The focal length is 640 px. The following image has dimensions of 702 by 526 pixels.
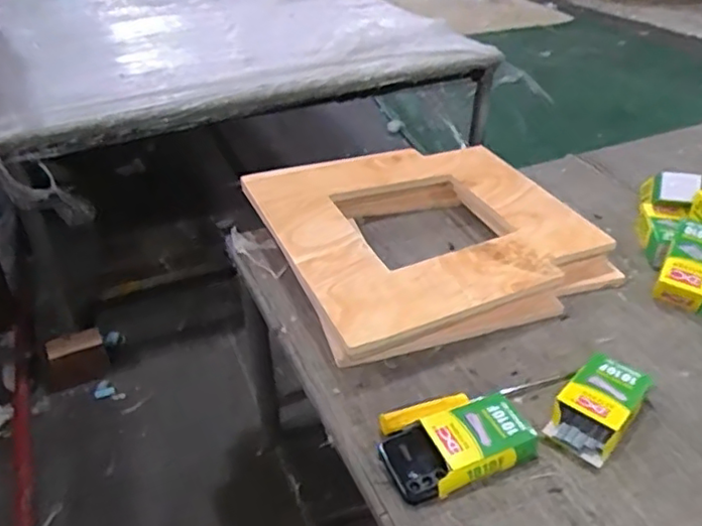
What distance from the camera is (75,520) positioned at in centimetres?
129.5

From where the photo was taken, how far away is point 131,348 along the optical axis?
5.240 feet

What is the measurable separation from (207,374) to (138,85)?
691 mm

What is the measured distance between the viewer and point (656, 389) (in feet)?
2.680

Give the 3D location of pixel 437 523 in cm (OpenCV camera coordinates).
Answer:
(8.9, 26.9, 66.6)

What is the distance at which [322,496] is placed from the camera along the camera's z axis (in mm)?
1258

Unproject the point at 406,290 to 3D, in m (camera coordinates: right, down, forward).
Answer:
(0.076, 0.038, 0.881)

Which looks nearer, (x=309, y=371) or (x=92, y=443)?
(x=309, y=371)

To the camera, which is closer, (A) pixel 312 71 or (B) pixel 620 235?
(B) pixel 620 235

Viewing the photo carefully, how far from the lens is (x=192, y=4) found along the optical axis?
6.635 ft

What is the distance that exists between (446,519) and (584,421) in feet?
0.697

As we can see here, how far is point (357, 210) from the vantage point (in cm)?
115.6

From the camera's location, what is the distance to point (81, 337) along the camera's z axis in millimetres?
1522

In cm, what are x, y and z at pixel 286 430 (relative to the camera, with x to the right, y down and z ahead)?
(-13.7, 35.9, 136.6)

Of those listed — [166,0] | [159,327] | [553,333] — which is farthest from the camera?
[166,0]

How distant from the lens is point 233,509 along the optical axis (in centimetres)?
127.9

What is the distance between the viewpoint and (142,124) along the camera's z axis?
52.59 inches

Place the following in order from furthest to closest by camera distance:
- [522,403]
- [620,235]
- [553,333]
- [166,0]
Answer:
[166,0] → [620,235] → [553,333] → [522,403]

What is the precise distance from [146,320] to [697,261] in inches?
52.02

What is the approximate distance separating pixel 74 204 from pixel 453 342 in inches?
36.12

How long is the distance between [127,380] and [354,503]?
641 mm

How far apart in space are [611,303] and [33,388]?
1300 millimetres

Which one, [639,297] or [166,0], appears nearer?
[639,297]
